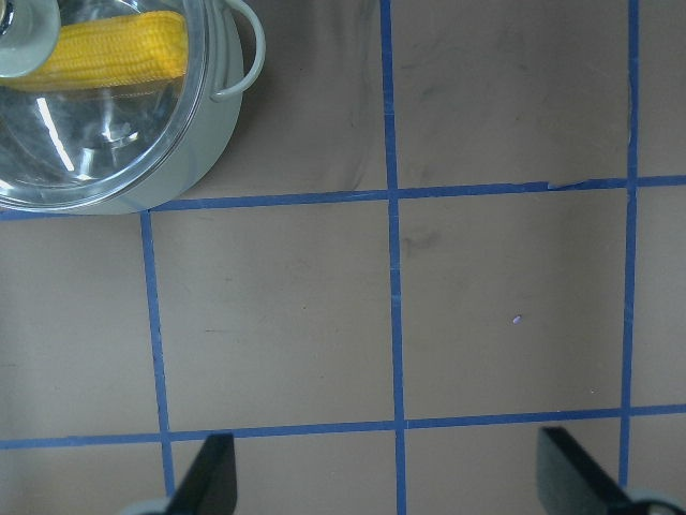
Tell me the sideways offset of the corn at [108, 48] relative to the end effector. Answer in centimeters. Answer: 19.7 to the left
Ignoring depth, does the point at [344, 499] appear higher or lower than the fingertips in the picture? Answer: lower
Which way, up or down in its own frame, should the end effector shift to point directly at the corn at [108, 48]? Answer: up
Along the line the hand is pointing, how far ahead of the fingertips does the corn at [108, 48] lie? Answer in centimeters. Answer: 24.4
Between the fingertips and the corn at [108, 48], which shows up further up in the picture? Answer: the corn at [108, 48]
